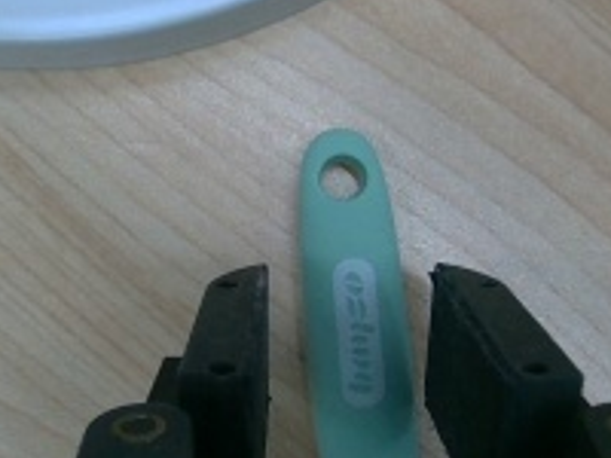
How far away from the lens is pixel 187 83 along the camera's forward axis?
0.396 ft

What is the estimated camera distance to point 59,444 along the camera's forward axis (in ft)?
0.376

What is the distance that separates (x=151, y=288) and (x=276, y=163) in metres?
0.032

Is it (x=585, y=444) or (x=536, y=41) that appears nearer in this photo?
(x=585, y=444)

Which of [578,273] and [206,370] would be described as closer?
[206,370]

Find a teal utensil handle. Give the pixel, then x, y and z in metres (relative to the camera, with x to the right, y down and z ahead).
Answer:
(358,370), at (0.009, 0.024, 0.110)

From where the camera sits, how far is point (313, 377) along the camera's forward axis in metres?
0.113

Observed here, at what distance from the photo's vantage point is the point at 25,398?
11.5 cm

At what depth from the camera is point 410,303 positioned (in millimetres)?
119

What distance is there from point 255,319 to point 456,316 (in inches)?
1.01

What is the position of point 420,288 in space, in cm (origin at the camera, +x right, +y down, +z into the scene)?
(2.0, 1.1, 11.9)

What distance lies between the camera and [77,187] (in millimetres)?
119

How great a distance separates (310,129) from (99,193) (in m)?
0.039

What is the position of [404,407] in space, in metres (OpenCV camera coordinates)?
(0.016, 0.029, 0.107)

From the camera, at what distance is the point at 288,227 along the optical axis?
119 millimetres

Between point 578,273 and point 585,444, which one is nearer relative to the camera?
point 585,444

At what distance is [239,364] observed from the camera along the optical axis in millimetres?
72
